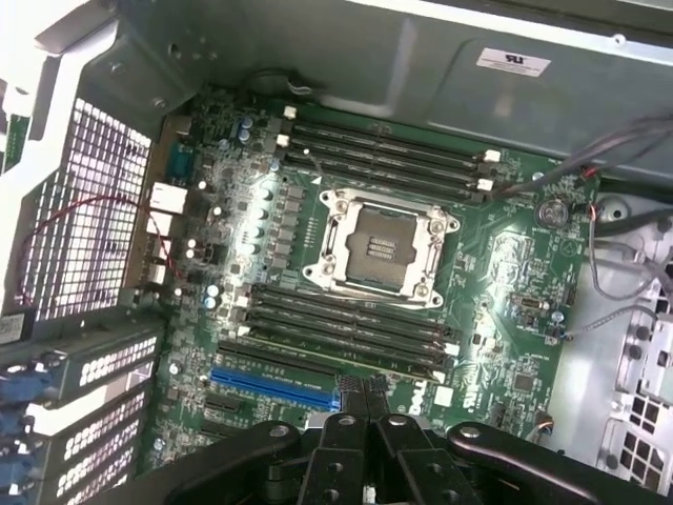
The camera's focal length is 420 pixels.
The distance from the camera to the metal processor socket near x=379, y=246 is 30 centimetres.
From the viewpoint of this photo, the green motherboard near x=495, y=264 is 30 centimetres away.
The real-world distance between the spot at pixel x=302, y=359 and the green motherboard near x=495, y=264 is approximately 16 centimetres.
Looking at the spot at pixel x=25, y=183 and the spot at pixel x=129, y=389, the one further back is the spot at pixel x=129, y=389.
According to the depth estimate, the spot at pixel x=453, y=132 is 29 centimetres from the camera.
